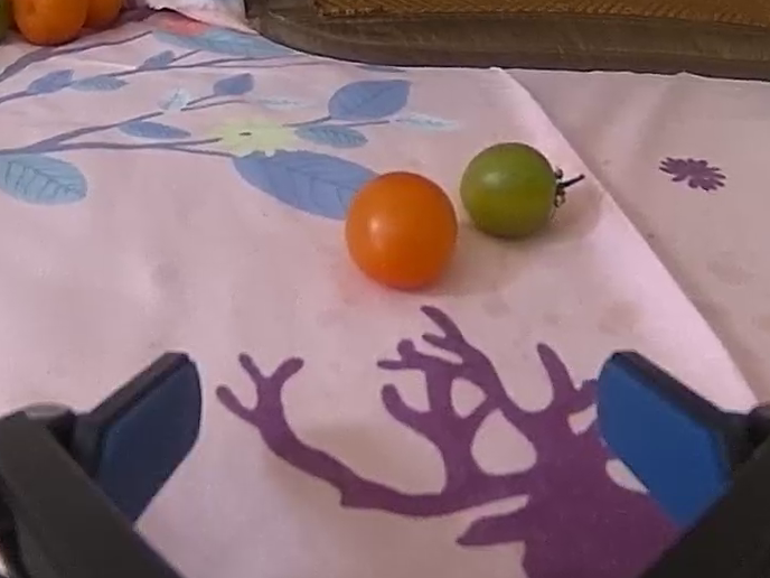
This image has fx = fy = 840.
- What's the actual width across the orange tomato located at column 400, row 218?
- Approximately 3.0cm
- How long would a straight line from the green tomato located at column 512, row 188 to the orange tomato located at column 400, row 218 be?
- Approximately 4.1cm
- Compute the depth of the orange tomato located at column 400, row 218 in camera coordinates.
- Approximately 21.7cm
